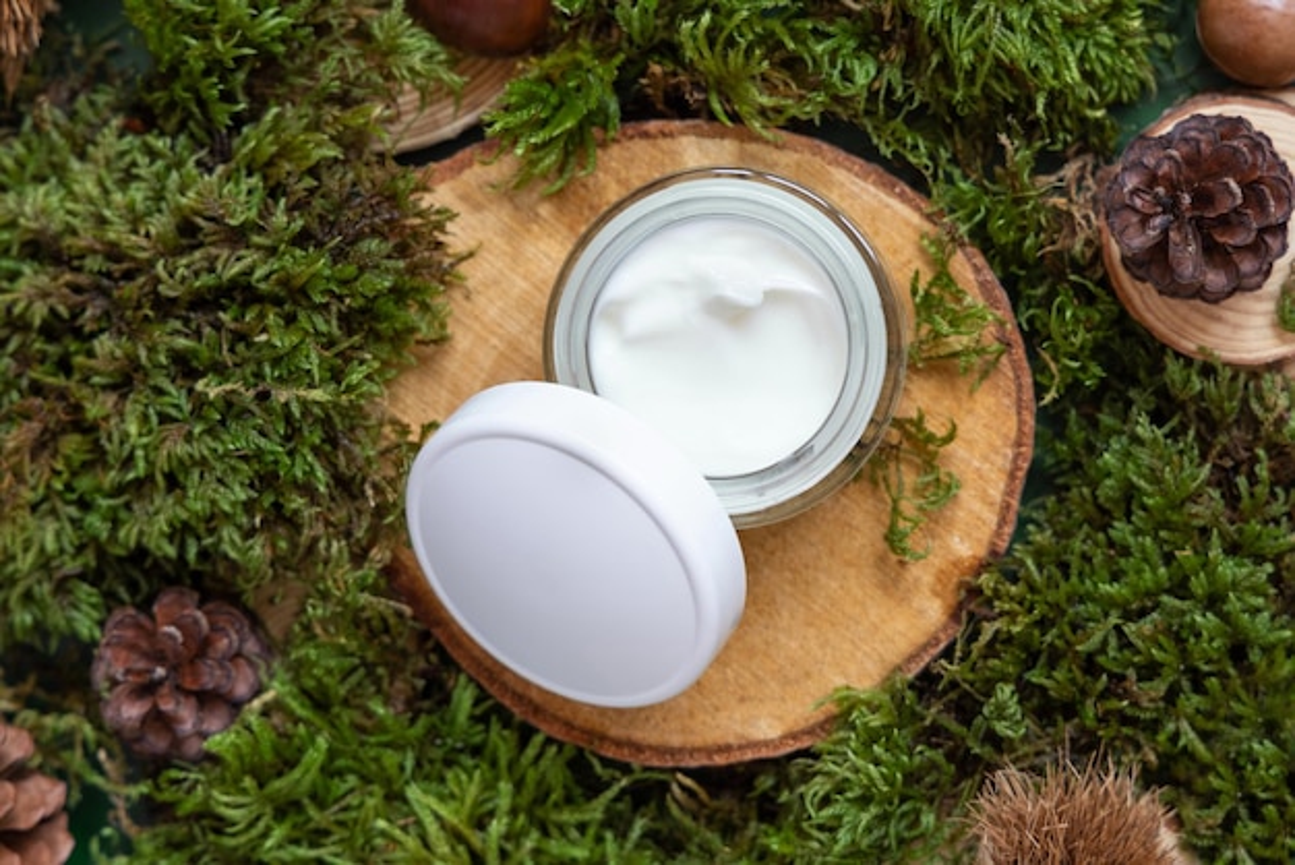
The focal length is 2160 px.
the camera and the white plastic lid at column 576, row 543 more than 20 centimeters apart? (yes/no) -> Yes
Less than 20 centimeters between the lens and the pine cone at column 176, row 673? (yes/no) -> No
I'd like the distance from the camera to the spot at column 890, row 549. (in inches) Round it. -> 16 inches from the camera.
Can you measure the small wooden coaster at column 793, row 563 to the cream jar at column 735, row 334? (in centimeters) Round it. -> The distance is about 5 centimeters.
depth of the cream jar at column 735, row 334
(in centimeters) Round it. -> Estimated at 38 centimeters.
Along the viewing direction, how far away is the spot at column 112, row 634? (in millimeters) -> 403 millimeters.
